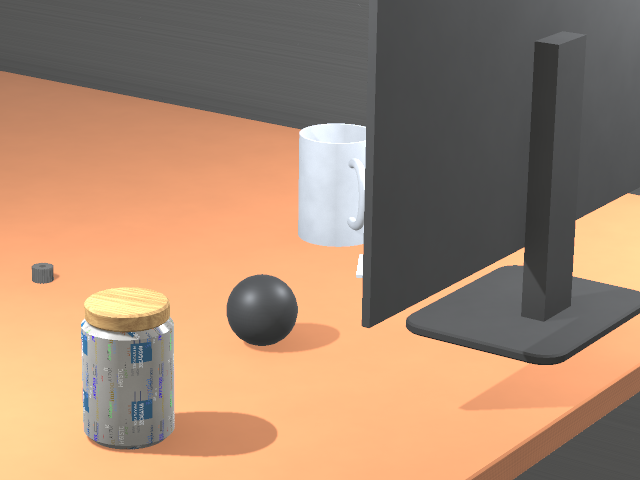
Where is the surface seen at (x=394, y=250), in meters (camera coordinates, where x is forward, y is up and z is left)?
(1.687, -0.009, -0.063)

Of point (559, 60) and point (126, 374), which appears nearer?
point (126, 374)

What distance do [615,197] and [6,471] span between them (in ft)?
2.481

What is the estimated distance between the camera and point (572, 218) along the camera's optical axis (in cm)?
190.5

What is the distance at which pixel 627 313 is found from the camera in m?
1.923

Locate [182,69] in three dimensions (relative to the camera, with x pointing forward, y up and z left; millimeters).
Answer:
(2684, 231, 186)

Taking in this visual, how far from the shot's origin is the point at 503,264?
2086mm

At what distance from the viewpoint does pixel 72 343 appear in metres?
1.850

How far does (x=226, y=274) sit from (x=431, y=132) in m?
0.412

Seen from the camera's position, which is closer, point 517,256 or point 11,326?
point 11,326

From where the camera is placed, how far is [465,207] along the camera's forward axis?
1.777 metres

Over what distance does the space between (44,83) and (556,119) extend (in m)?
1.157

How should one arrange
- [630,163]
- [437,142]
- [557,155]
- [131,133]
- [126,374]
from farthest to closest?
[131,133], [630,163], [557,155], [437,142], [126,374]

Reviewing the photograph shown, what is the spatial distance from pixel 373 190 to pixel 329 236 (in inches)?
19.45

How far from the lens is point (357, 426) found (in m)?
1.677

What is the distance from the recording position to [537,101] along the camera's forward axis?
1839mm

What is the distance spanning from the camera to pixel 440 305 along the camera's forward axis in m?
1.934
